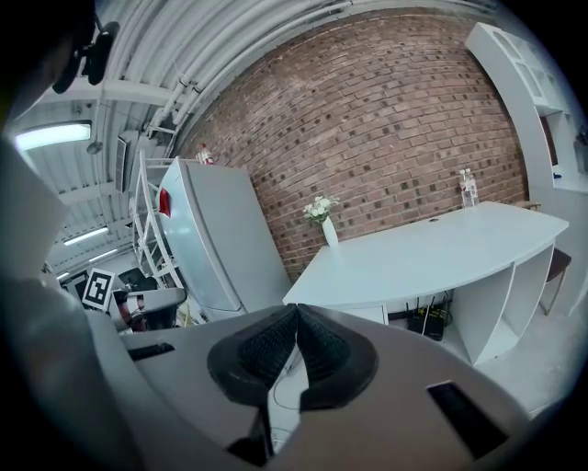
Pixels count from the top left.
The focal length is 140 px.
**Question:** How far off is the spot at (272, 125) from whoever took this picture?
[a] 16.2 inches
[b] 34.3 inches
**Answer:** [b] 34.3 inches

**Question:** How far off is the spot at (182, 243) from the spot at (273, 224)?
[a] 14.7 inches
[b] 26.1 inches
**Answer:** [b] 26.1 inches

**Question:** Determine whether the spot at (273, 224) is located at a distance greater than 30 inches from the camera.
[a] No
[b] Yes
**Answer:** [b] Yes

